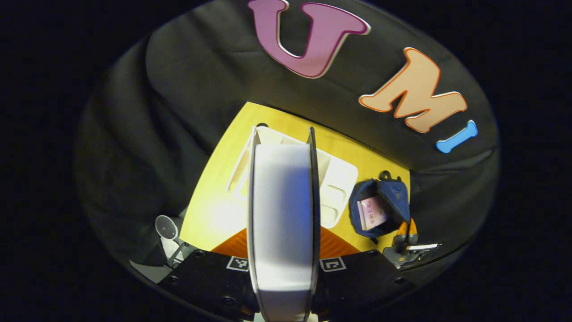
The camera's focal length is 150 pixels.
* **distance camera to the black cloth wall near (187, 80) (meters):** 0.33
* **the black cloth wall near (187, 80) distance from the spot at (259, 61) (meters):** 0.27
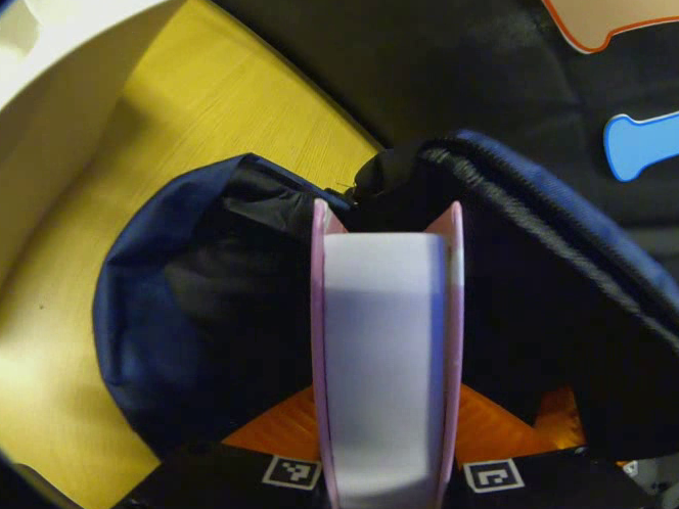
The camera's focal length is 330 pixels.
* **distance camera to the pink book near (387, 379) (meters):** 0.08
* **the spot at (336, 431) distance from the spot at (434, 480) (meters):** 0.03
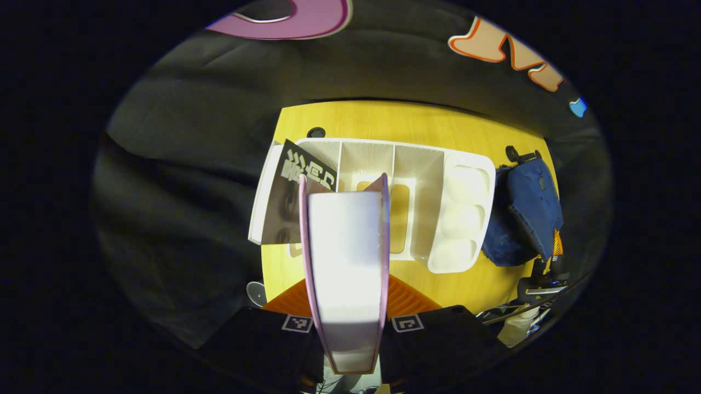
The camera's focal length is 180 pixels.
* **distance camera to the white bookshelf near (422, 208) (meters):** 0.36
* **the spot at (419, 320) distance from the white bookshelf near (422, 208) (meters):** 0.32
